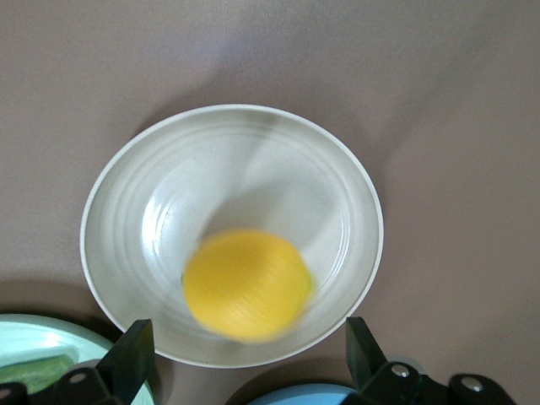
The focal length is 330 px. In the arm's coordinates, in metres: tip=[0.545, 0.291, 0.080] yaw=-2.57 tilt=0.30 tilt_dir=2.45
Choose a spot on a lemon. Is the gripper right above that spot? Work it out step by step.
Lemon: at (246, 278)
Spot straight below the gripper: (247, 280)
Gap right in the picture ≈ 0.000 m
Gap up in the picture ≈ 0.000 m
Picture right, in the arm's axes = (cos(yaw), sin(yaw)) = (cos(-2.57), sin(-2.57)) = (-0.841, -0.541)
Picture up, in the arm's axes = (-sin(yaw), cos(yaw)) = (0.541, -0.841)
Move = gap right × picture right + gap up × picture up = 0.000 × (-0.841, -0.541) + 0.000 × (0.541, -0.841) = (0.000, 0.000) m
Goal = tip + move = (0.545, 0.291) + (0.000, 0.000) = (0.545, 0.291) m
Distance to move = √(0.000² + 0.000²) = 0.000 m
Lined up (within 0.02 m)? 0.000 < 0.02, so yes
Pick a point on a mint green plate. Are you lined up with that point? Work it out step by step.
Mint green plate: at (30, 337)
Spot straight below the gripper: (247, 280)
Gap right in the picture ≈ -0.164 m
Gap up in the picture ≈ -0.067 m
Picture right, in the arm's axes = (cos(yaw), sin(yaw)) = (cos(-2.57), sin(-2.57)) = (-0.841, -0.541)
Picture up, in the arm's axes = (-sin(yaw), cos(yaw)) = (0.541, -0.841)
Move = gap right × picture right + gap up × picture up = -0.164 × (-0.841, -0.541) + (-0.067) × (0.541, -0.841) = (0.102, 0.145) m
Goal = tip + move = (0.545, 0.291) + (0.102, 0.145) = (0.647, 0.436) m
Distance to move = √(0.102² + 0.145²) = 0.177 m
Lined up (within 0.02 m)? 0.177 ≥ 0.02, so no
